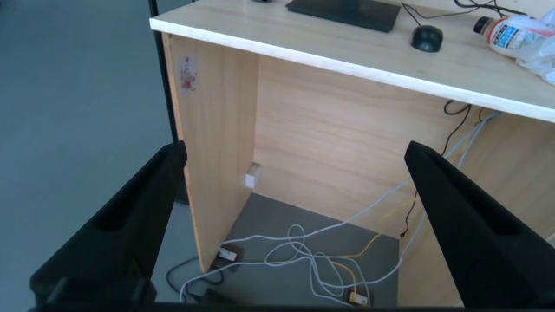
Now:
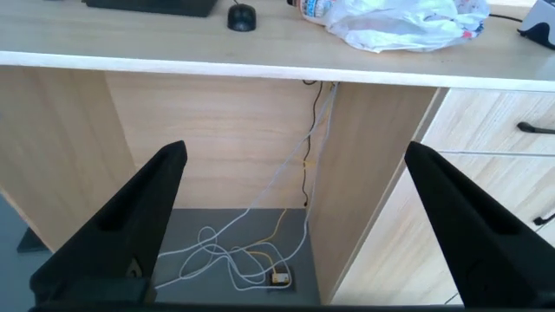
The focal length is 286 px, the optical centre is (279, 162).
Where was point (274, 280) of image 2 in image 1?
[351, 299]
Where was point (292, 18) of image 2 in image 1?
[475, 46]
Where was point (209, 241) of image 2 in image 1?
[297, 239]
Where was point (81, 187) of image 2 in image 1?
[219, 158]
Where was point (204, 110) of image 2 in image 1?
[333, 116]
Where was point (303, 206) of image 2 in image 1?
[399, 236]
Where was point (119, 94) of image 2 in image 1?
[264, 86]
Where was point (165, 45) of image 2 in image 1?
[361, 53]
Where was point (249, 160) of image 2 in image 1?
[358, 174]
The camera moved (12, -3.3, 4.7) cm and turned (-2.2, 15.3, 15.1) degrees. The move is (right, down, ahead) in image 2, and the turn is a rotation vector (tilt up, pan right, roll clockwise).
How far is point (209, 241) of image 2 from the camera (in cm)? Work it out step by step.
Same point in image 1: (297, 239)
Lens distortion: small
Without the rotation = (297, 239) rotated by (2.2, -15.3, -15.1) degrees = (239, 231)
Shift in x = 239 - 209 = 30 px
Pixels from centre = 239 - 279 = -40 px
Depth = (focal length * move right - pixels from centre * move ahead) / shift = (286 * 12 - (-40) * 4.7) / 30 = (3432 - (-188)) / 30 = 3620 / 30 = 120.7 cm
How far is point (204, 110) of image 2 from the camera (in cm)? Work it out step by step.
Same point in image 1: (333, 116)
Lens distortion: small
Without the rotation = (333, 116) rotated by (2.2, -15.3, -15.1) degrees = (242, 103)
Shift in x = 242 - 204 = 38 px
Pixels from centre = 242 - 279 = -37 px
Depth = (focal length * move right - pixels from centre * move ahead) / shift = (286 * 12 - (-37) * 4.7) / 38 = (3432 - (-173.9)) / 38 = 3605.9 / 38 = 94.9 cm
